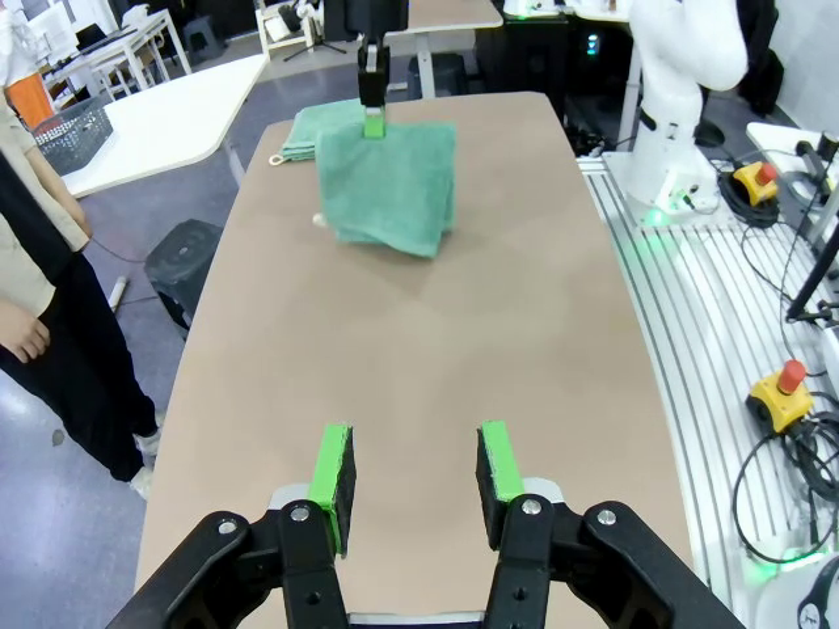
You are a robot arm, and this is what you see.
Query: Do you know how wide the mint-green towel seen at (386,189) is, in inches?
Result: About 6.6 inches.
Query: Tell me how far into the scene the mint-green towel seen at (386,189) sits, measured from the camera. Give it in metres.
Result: The camera is 0.572 metres from the mint-green towel seen at (386,189).
